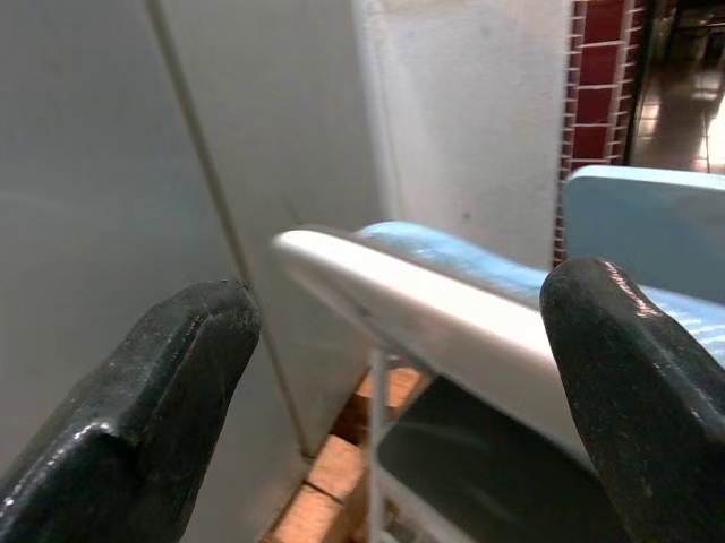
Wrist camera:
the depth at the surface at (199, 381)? Maybe 2.8 inches.
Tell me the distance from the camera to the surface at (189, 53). It's about 19.8 inches away.
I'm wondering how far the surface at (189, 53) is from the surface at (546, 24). I get 17.9 inches.
